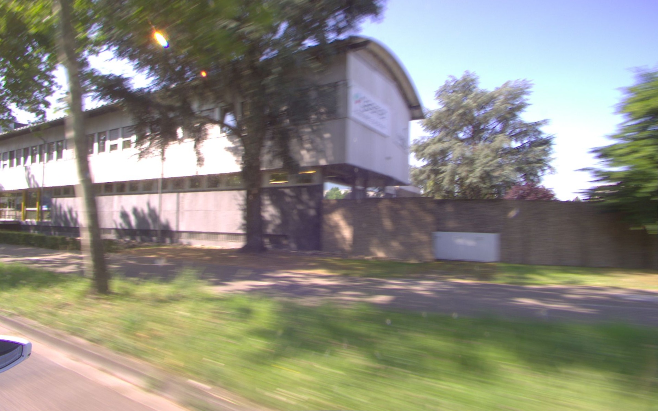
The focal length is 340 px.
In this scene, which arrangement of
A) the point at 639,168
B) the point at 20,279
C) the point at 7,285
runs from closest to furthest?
the point at 7,285 < the point at 20,279 < the point at 639,168

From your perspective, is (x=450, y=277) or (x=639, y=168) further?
(x=639, y=168)

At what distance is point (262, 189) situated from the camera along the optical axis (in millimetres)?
13761

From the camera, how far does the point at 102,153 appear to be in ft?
78.6

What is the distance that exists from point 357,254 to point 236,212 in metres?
7.18

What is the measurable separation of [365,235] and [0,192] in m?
39.8

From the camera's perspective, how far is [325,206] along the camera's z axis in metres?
15.2

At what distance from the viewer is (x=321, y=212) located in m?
15.2

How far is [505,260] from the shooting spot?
12739mm

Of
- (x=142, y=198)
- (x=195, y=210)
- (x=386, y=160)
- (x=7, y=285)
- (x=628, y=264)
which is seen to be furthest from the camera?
(x=142, y=198)

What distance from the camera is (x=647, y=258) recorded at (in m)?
12.1

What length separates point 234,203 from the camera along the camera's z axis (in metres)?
17.8

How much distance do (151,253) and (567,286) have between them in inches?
561

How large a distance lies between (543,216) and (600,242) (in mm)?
2060

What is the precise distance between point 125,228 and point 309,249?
1472 centimetres

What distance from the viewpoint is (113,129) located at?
22904 millimetres

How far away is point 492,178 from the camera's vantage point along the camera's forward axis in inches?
1310

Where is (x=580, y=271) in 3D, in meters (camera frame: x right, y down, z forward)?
(8.11, 1.86, 10.89)

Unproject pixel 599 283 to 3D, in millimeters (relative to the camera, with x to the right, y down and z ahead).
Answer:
(6791, 1740, 8454)

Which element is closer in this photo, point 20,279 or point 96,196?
point 96,196

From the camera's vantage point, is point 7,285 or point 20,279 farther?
point 20,279

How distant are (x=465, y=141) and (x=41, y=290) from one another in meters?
41.0

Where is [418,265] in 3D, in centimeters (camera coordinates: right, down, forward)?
(317, 183, 1198)
